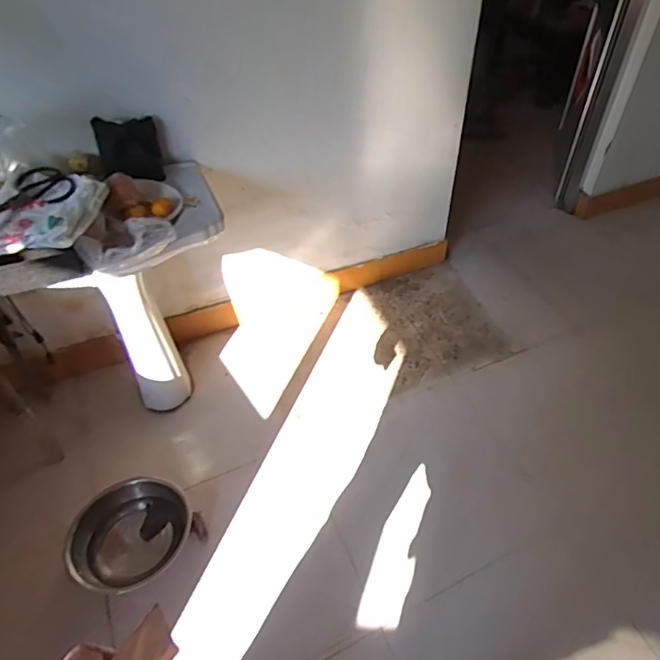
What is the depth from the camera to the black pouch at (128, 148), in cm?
140.8
